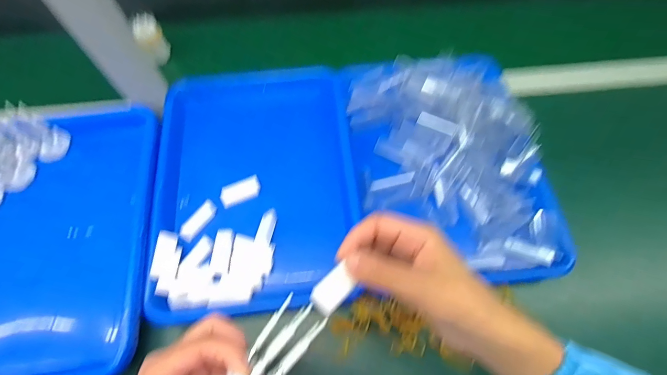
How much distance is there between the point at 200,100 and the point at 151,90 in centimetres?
15.0

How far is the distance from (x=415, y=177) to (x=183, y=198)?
0.300 metres

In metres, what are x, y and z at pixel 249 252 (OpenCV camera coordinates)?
(-0.098, 0.076, 0.393)

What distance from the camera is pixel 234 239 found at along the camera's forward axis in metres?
0.398

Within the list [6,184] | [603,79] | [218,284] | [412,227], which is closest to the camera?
[412,227]

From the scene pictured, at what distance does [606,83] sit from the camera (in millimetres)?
540

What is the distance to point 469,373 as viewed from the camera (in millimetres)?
341

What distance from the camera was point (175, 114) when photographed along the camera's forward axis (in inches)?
18.88

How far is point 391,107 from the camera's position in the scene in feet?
1.585

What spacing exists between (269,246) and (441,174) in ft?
0.762

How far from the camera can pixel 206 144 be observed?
1.575 ft

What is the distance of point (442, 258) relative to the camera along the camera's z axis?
244mm

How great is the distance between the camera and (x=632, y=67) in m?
0.557

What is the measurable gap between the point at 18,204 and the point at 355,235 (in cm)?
46.7

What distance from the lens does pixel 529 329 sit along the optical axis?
23.3 cm

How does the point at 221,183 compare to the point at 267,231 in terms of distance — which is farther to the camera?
the point at 221,183

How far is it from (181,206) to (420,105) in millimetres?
349

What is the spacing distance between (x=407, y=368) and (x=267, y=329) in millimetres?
192

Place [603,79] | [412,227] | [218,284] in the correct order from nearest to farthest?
[412,227]
[218,284]
[603,79]

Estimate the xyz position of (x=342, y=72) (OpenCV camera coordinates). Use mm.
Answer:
(13, -174, 511)

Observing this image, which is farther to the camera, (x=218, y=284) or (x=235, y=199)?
(x=235, y=199)

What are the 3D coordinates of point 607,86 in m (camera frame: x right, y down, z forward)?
(0.439, -0.163, 0.541)
